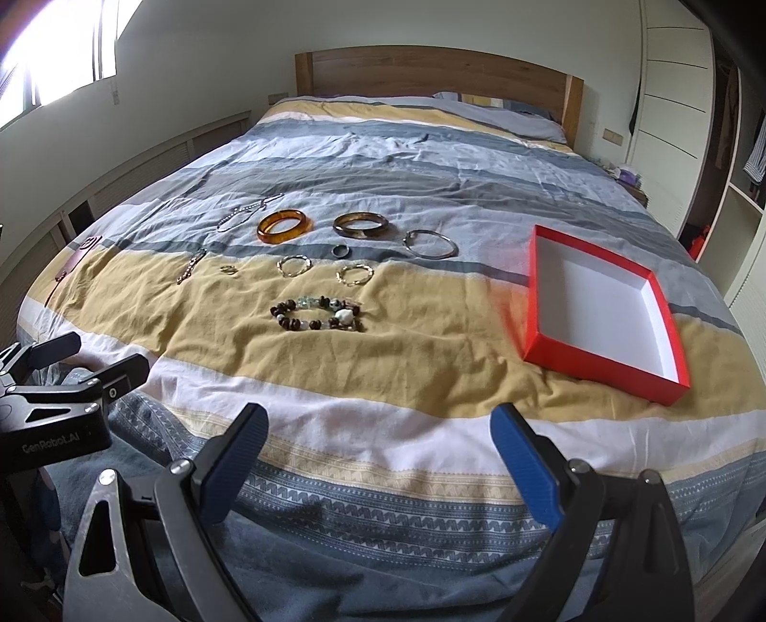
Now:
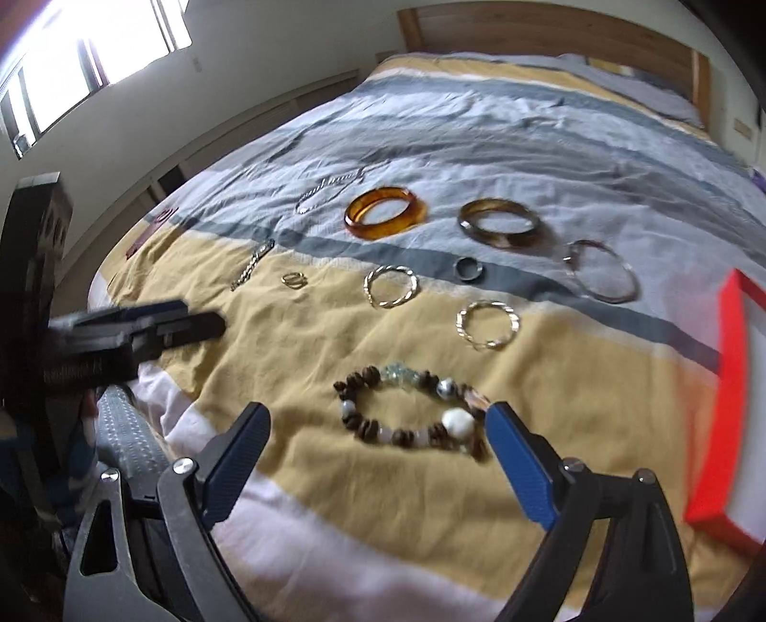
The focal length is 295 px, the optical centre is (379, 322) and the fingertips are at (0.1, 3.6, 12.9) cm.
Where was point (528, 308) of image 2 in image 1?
[378, 265]
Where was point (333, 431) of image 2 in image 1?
[274, 332]
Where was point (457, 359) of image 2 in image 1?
[338, 291]
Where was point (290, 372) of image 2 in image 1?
[239, 312]
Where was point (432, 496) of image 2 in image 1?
[338, 350]
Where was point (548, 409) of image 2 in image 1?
[396, 306]
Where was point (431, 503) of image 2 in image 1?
[338, 354]
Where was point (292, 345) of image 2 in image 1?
[237, 299]
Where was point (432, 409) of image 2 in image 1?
[328, 314]
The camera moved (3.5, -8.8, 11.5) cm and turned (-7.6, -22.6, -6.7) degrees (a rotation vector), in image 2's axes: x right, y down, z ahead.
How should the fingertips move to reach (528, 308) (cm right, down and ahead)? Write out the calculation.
Match in image 1: (378, 265)
Lens distortion: small
With the camera's turn undone = (378, 265) rotated by (7.6, 22.6, 6.7) degrees = (513, 223)
Shift in y = 223 − 308 = -85 px
Pixels from centre = 223 − 322 = -99 px
Depth = (focal length × move down − pixels from centre × move ahead) / shift = (295 × (-8.8) − (-99) × 11.5) / (-85) = (-2596 − (-1138.5)) / (-85) = -1457.5 / (-85) = 17.1 cm
Right of the camera ≈ 9.5 cm
Down from the camera ≈ -0.9 cm
Offset = (right, down, depth) − fingertips = (9.5, -0.9, 17.1) − (0.1, 3.6, 12.9) = (9.4, -4.5, 4.2) cm
Is that point where the fingertips would close? no
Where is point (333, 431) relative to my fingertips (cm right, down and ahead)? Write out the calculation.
Match in image 1: (274, 332)
Lens distortion: small
With the camera's turn undone = (274, 332) rotated by (7.6, 22.6, 6.7) degrees = (396, 288)
Shift in y = 288 − 431 = -143 px
Pixels from centre = 288 − 322 = -34 px
Depth = (focal length × move down − pixels from centre × move ahead) / shift = (295 × (-8.8) − (-34) × 11.5) / (-143) = (-2596 − (-391)) / (-143) = -2205 / (-143) = 15.4 cm
Right of the camera ≈ -2.5 cm
Down from the camera ≈ 6.1 cm
Offset = (right, down, depth) − fingertips = (-2.5, 6.1, 15.4) − (0.1, 3.6, 12.9) = (-2.6, 2.5, 2.5) cm
Is that point where the fingertips would close? no
